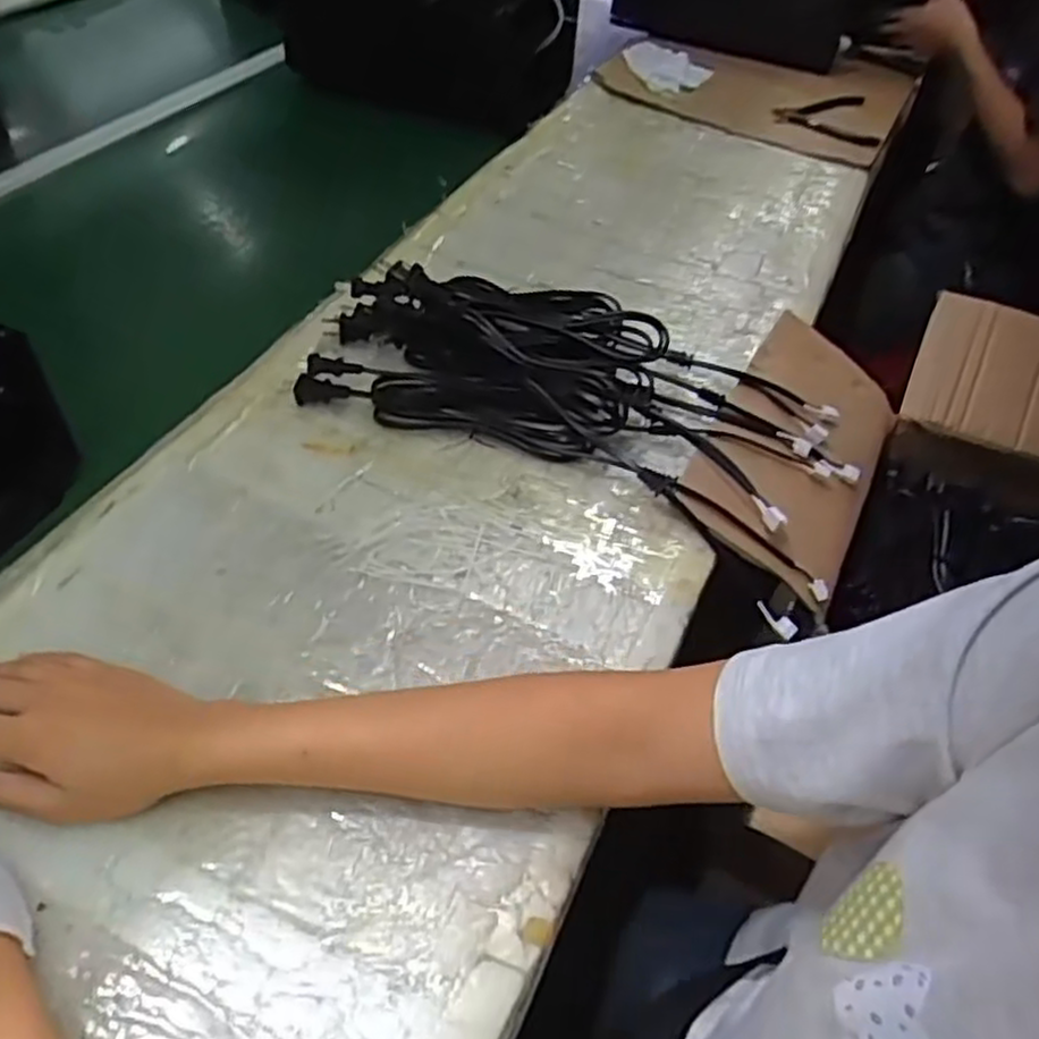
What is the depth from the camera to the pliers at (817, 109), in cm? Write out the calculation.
Edge pixels: (772, 111), (880, 143)
Actual size across the view ≈ 15.7 cm
Apparent size = √((880 − 772)² + (143 − 111)²) = 113 px
Focal length ≈ 820 px
Depth = focal length × actual size / apparent size = 820 × 15.7 / 113 = 113.9 cm
